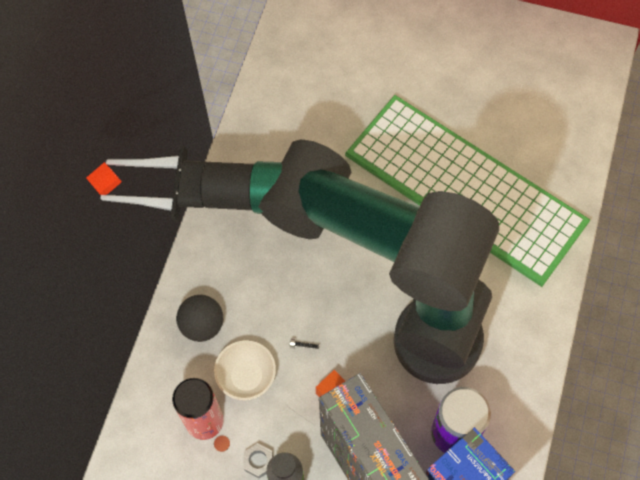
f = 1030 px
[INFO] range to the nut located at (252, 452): 5 ft.
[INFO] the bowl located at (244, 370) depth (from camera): 5 ft.
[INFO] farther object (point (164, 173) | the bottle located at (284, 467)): Point (164, 173).
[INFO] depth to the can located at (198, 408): 4 ft.
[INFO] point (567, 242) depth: 5 ft.
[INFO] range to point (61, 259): 6 ft.
